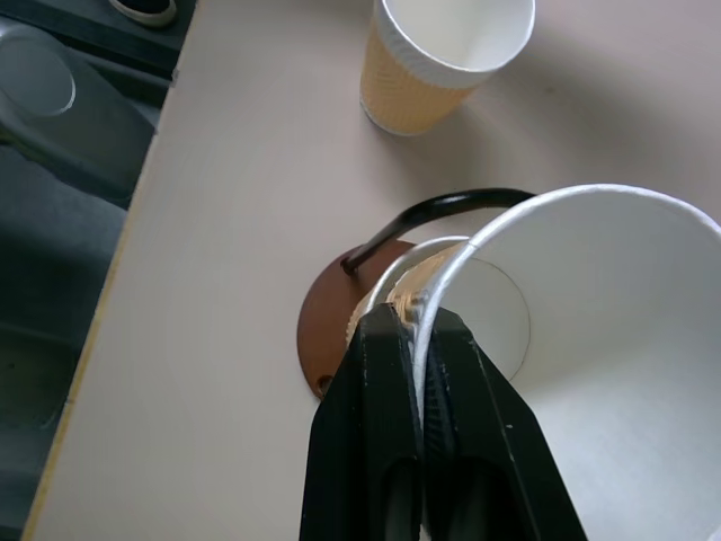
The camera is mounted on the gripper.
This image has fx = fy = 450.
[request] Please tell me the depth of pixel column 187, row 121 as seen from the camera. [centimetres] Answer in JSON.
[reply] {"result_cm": 24.5}
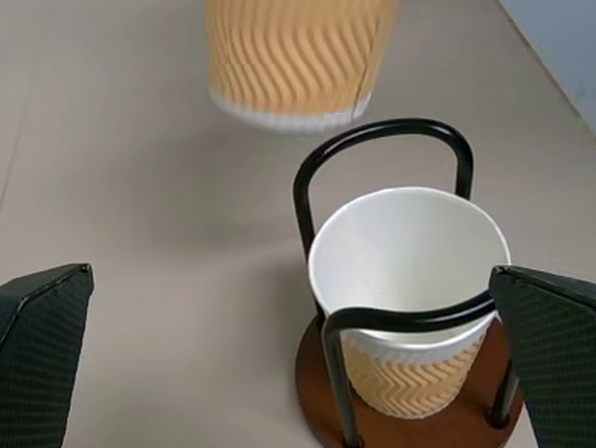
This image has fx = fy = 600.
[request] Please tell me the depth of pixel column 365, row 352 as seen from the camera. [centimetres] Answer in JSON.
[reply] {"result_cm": 22.3}
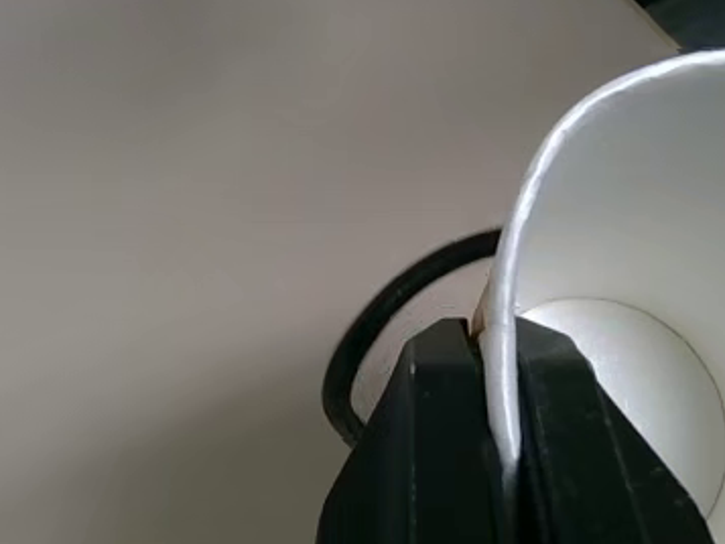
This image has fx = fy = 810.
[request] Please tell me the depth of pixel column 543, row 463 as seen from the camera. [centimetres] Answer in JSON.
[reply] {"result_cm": 6.4}
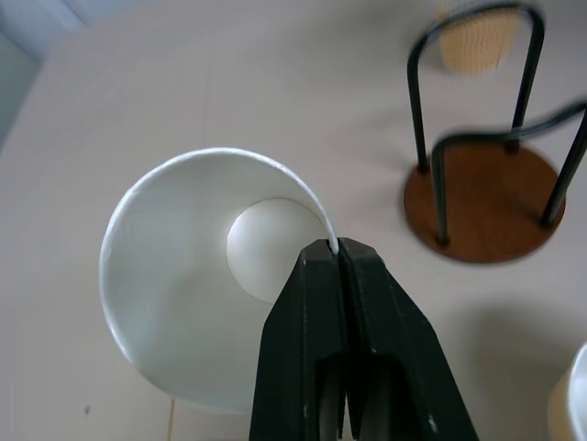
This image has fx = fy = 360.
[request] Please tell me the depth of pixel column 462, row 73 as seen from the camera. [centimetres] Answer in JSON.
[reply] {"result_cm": 31.9}
